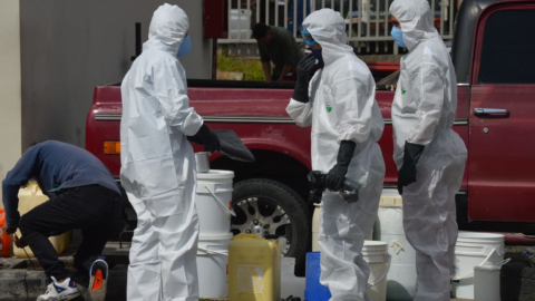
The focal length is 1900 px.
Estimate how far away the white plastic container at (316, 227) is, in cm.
1363.3
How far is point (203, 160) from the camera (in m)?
12.766
